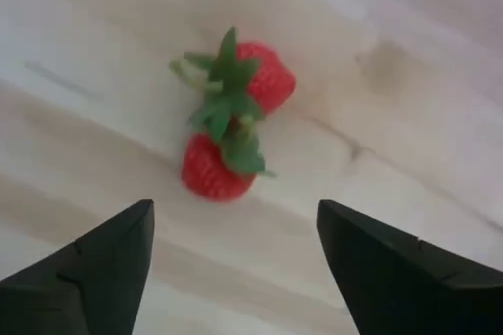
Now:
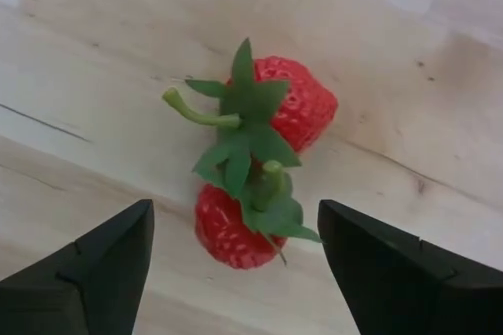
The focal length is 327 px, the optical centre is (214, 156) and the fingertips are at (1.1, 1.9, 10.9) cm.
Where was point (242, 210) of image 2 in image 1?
[221, 154]
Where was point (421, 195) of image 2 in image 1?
[353, 160]
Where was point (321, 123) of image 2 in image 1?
[284, 93]
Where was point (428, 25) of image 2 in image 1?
[364, 30]
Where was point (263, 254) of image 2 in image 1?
[236, 188]
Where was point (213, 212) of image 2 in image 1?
[198, 156]
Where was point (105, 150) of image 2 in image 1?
[109, 106]
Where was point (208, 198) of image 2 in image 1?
[195, 144]
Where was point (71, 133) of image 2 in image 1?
[82, 91]
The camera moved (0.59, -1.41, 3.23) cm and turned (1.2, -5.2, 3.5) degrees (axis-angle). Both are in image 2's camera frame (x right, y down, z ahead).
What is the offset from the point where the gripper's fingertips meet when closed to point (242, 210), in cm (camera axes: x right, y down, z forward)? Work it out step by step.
Same point in image 1: (221, 154)
Lens distortion: small
With the camera's turn undone = (221, 154) rotated by (-1.2, 5.2, -3.5) degrees = (251, 160)
Shift in y = 160 − 210 = -50 px
Pixels from centre = 160 − 156 = 4 px
Depth = (focal length × move down − pixels from centre × move ahead) / shift = (327 × (-1.41) − 4 × 3.23) / (-50) = (-461.07 − 12.92) / (-50) = -473.99 / (-50) = 9.5 cm
Right of the camera = (x − centre x) × depth / focal length = (242 − 214) × 9.5 / 327 = 0.8 cm
Down from the camera = (y − centre y) × depth / focal length = (210 − 156) × 9.5 / 327 = 1.6 cm
Offset = (right, down, depth) − fingertips = (0.8, 1.6, 9.5) − (1.1, 1.9, 10.9) = (-0.3, -0.3, -1.4) cm
Would the fingertips close on that exact spot? yes
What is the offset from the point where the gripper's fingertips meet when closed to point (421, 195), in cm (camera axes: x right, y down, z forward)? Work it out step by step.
Same point in image 1: (353, 160)
Lens distortion: small
With the camera's turn undone = (353, 160) rotated by (-1.2, 5.2, -3.5) degrees = (390, 157)
Shift in y = 157 − 195 = -38 px
Pixels from centre = 157 − 156 = 1 px
Depth = (focal length × move down − pixels from centre × move ahead) / shift = (327 × (-1.41) − 1 × 3.23) / (-38) = (-461.07 − 3.23) / (-38) = -464.3 / (-38) = 12.2 cm
Right of the camera = (x − centre x) × depth / focal length = (421 − 214) × 12.2 / 327 = 7.7 cm
Down from the camera = (y − centre y) × depth / focal length = (195 − 156) × 12.2 / 327 = 1.5 cm
Offset = (right, down, depth) − fingertips = (7.7, 1.5, 12.2) − (1.1, 1.9, 10.9) = (6.6, -0.4, 1.3) cm
Would the fingertips close on that exact spot? no
